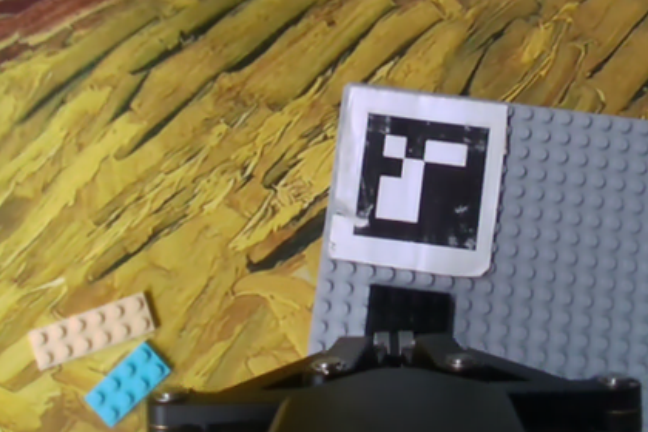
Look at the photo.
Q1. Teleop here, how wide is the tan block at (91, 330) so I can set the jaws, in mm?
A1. Somewhere near 16 mm.

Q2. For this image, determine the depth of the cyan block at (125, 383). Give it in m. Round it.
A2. 0.28 m from the camera.

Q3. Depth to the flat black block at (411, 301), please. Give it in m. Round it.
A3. The flat black block at (411, 301) sits about 0.28 m away.

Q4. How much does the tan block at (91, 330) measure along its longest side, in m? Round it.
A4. Somewhere around 0.05 m.

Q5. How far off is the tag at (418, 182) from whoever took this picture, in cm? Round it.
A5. It's about 28 cm away.

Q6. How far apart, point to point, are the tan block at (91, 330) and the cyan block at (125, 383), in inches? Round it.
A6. That's roughly 1 in.

